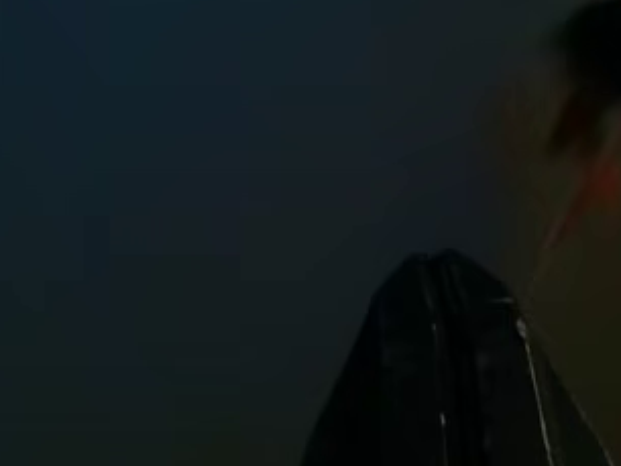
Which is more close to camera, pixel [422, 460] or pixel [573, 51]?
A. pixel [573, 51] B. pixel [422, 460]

B

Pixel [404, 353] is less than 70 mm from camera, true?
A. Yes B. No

B

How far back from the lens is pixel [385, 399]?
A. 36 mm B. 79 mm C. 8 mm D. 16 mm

B

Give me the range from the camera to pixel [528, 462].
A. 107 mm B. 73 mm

B

